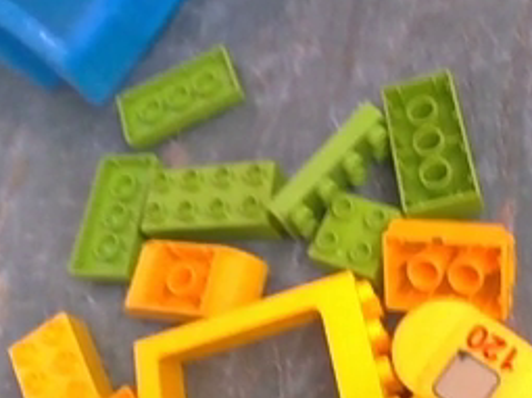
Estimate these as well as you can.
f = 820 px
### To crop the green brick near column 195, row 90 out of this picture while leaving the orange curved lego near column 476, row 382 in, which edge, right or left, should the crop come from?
left

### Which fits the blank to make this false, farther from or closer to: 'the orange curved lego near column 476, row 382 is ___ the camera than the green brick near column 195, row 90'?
farther from

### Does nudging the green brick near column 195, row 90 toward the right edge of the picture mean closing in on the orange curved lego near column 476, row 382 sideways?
yes

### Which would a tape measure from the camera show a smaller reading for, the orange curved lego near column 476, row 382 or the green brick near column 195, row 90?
the orange curved lego

